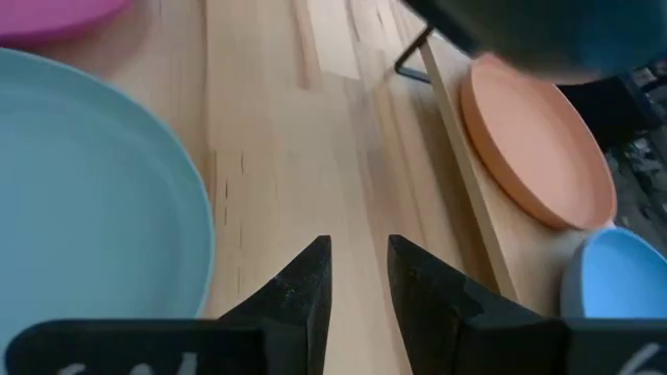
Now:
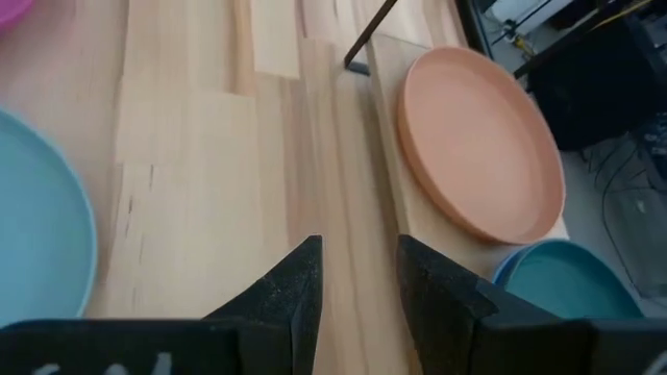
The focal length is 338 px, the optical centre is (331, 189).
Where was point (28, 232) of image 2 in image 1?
[138, 215]
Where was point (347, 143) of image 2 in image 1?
[407, 140]
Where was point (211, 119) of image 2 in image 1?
[288, 112]
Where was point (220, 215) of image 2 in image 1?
[307, 204]
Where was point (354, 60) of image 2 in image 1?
[403, 65]
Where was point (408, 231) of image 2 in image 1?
[487, 218]
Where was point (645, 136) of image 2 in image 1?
[625, 154]
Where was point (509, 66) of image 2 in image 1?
hidden
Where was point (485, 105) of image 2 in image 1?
[529, 106]
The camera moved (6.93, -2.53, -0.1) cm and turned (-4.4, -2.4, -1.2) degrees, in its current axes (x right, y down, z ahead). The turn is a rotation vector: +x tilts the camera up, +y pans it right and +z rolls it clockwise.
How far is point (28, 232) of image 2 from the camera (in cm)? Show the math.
Match in image 1: (138, 215)
Lens distortion: small
Corrected for the turn = (138, 215) rotated by (4.4, 2.4, 1.2) degrees = (157, 185)
Shift in x = 157 - 28 = 129 px
Pixels from centre = 157 - 331 = -174 px
Depth = (focal length * move right - pixels from centre * move ahead) / shift = (338 * 6.93 - (-174) * (-0.1)) / 129 = (2342.34 - 17.4) / 129 = 2324.94 / 129 = 18.0 cm
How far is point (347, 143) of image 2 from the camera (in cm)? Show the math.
Match in image 1: (407, 140)
Lens distortion: small
Corrected for the turn = (407, 140) rotated by (4.4, 2.4, 1.2) degrees = (425, 114)
Shift in x = 425 - 347 = 78 px
Pixels from centre = 425 - 331 = 94 px
Depth = (focal length * move right - pixels from centre * move ahead) / shift = (338 * 6.93 - 94 * (-0.1)) / 78 = (2342.34 - (-9.4)) / 78 = 2351.74 / 78 = 30.2 cm
